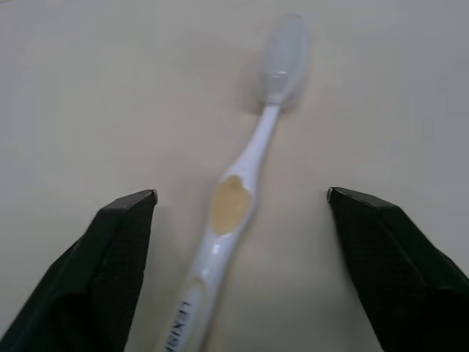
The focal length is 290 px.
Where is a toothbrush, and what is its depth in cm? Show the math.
Location: (238, 191)
Endpoints: (219, 179), (257, 193)
Span in pixels = √((257 − 219)² + (193 − 179)²) = 40 px
Real span ≈ 1.4 cm
Depth = focal length × real span ÷ span in pixels = 290 × 1.4 ÷ 40 = 10.2 cm
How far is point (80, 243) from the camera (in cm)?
6.3
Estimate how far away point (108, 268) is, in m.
0.061
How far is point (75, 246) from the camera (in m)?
0.064
